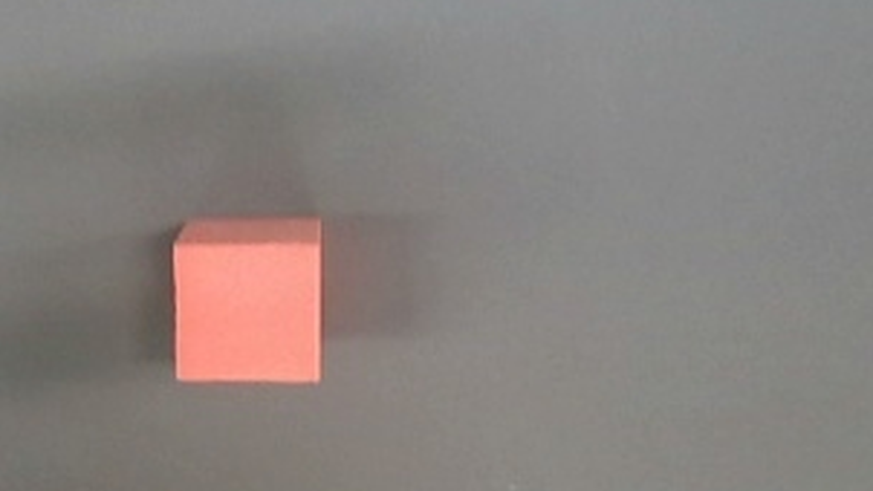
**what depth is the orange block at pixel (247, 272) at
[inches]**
18.6 in

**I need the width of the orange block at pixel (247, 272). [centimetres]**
6.0 cm

